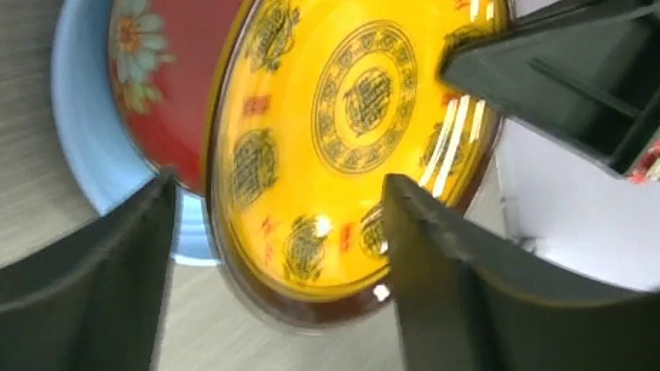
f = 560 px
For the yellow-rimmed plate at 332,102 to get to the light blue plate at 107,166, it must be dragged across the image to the left.
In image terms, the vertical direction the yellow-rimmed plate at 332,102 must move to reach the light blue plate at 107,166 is down.
